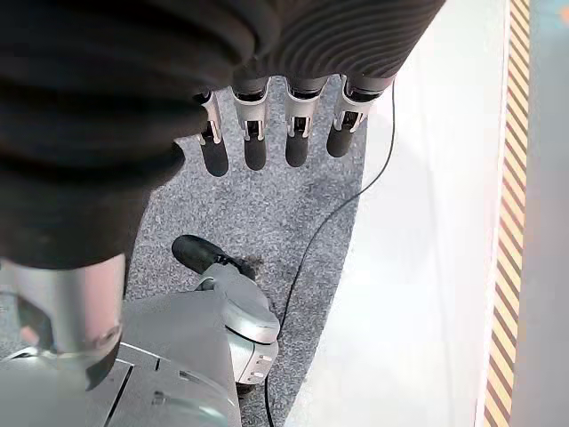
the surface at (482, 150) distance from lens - 840 mm.
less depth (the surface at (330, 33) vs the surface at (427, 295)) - The surface at (330, 33).
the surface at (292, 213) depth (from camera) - 696 mm.
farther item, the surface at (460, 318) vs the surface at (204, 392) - The surface at (460, 318).
